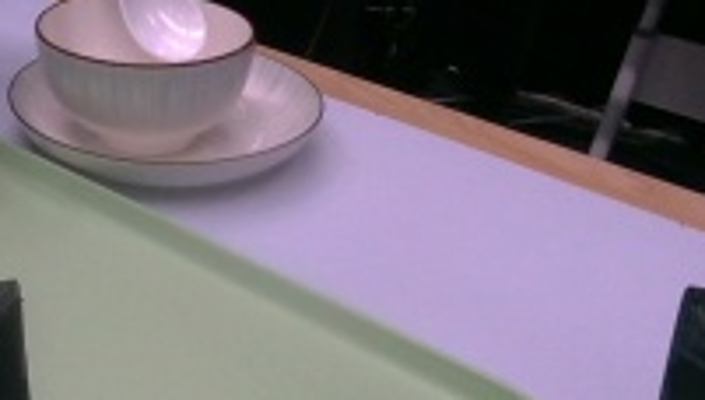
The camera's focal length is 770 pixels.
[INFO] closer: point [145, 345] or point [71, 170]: Point [145, 345]
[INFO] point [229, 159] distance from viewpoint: 38.6 cm
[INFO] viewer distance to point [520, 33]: 200.9 cm
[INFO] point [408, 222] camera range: 41.2 cm
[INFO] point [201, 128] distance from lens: 39.9 cm
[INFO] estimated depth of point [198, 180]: 38.5 cm
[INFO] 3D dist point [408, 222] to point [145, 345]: 16.9 cm
